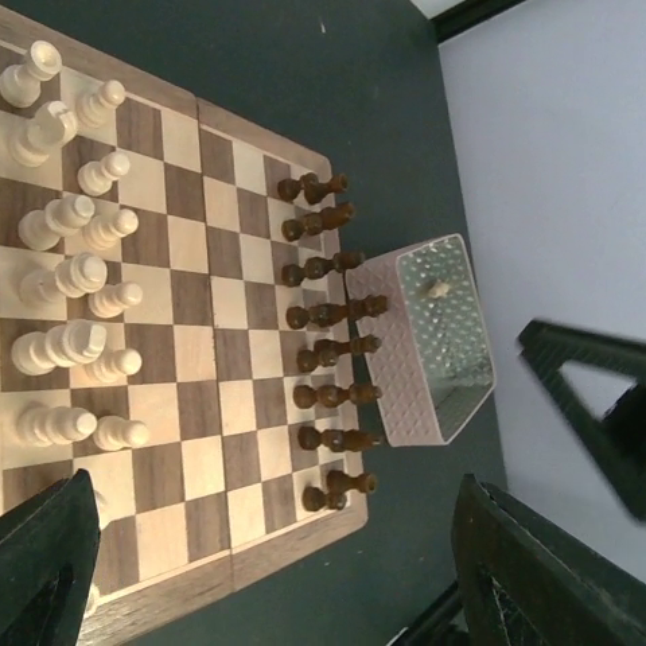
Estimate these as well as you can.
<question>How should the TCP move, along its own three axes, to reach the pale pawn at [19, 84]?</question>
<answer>left 0.112 meters, up 0.068 meters and forward 0.173 meters</answer>
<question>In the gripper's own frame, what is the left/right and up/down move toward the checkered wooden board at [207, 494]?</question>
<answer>left 0.038 meters and down 0.132 meters</answer>
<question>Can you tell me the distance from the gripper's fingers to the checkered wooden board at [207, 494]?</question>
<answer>0.198 meters</answer>
